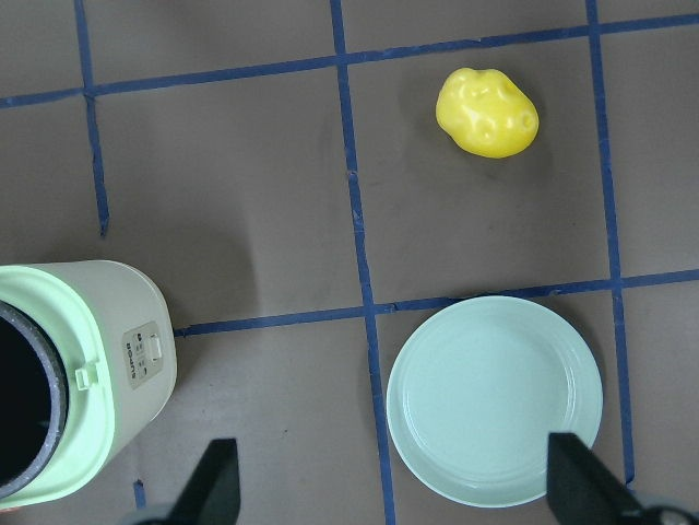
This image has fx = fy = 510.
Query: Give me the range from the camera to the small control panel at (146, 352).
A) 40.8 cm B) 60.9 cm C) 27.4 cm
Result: A)
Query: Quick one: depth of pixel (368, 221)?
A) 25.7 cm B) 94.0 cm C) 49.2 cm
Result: C)
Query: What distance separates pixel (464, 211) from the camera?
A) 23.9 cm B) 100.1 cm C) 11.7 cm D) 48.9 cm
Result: D)
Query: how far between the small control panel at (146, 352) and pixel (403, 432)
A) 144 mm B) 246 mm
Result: B)
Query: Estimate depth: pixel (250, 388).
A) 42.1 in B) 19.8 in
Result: B)
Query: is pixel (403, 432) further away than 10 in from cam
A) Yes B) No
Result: A)
